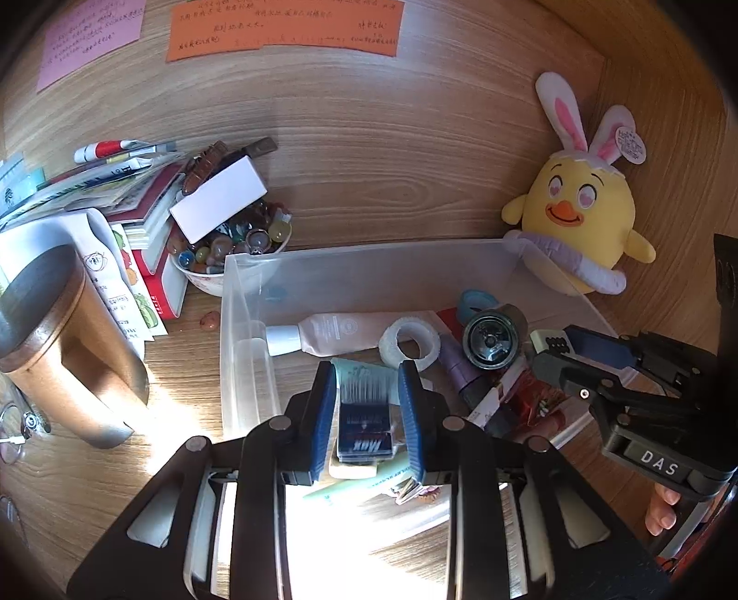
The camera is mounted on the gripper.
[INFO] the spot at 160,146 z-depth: 154 millimetres
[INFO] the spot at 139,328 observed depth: 167 millimetres
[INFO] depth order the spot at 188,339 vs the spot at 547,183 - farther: the spot at 547,183
